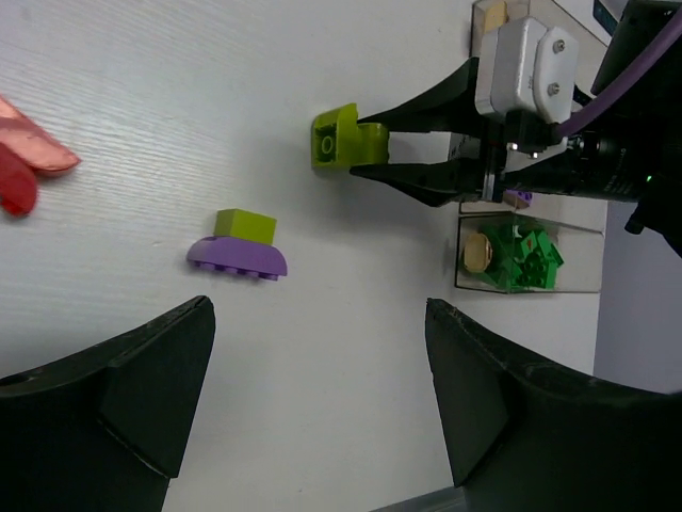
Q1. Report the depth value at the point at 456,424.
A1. ~11.0 centimeters

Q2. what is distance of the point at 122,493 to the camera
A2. ~8.7 centimeters

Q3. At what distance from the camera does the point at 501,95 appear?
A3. ~19.0 centimeters

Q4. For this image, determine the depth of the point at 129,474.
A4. ~8.9 centimeters

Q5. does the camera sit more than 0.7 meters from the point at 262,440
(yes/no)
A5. no

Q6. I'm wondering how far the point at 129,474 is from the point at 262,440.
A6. ~25.8 centimeters

